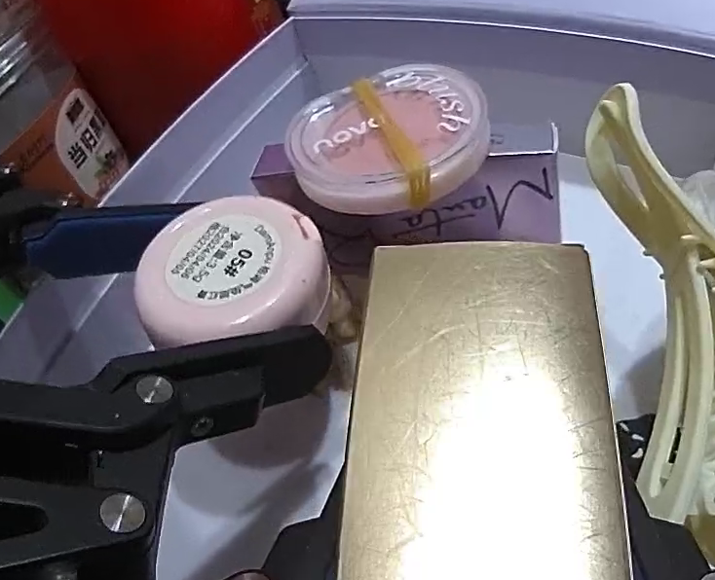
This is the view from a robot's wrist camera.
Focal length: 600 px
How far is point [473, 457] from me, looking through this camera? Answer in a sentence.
The z-distance from the camera to point [473, 457] is 9 cm.
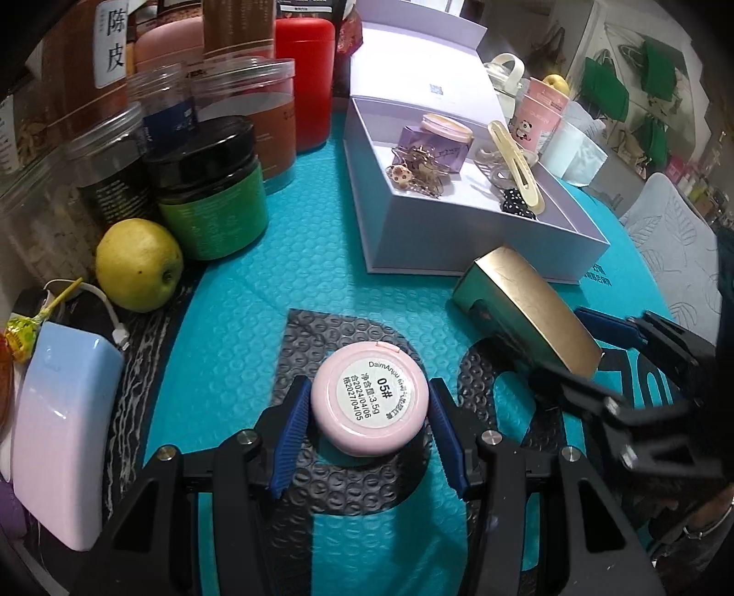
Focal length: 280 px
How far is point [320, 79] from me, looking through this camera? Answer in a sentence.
The z-distance from the camera to point [320, 79] is 21 cm.
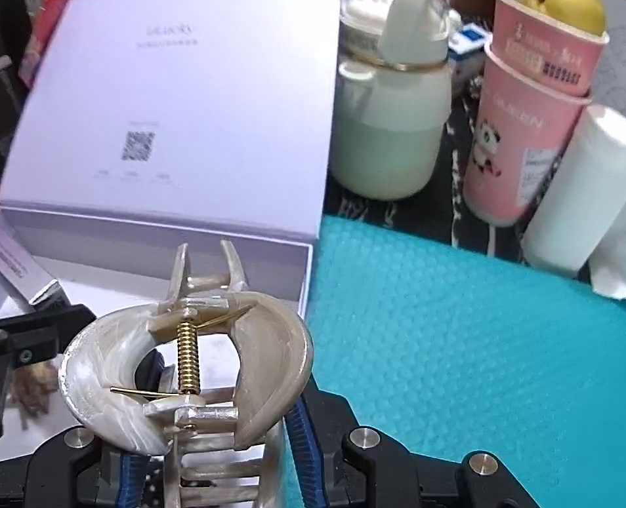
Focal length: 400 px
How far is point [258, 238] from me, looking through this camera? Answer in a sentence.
The z-distance from the camera to point [258, 238] is 21 cm.
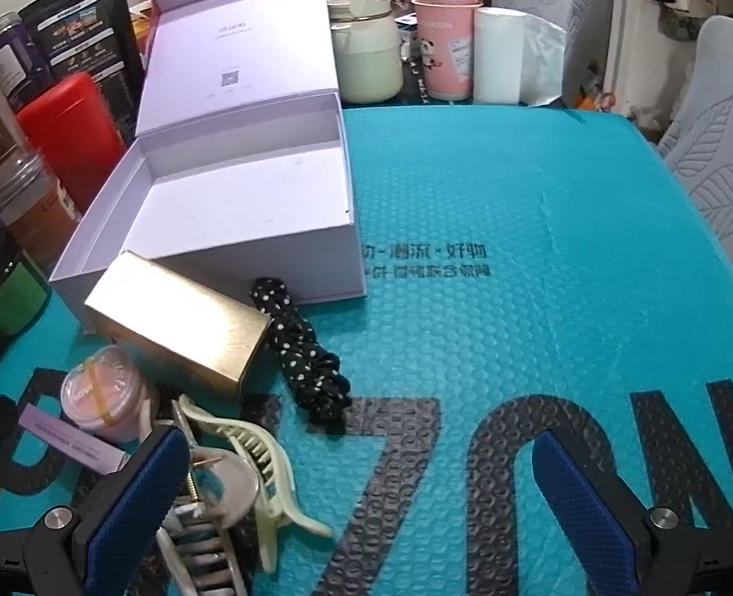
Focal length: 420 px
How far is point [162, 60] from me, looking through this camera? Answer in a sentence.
The z-distance from the camera to point [162, 60] is 40 cm.
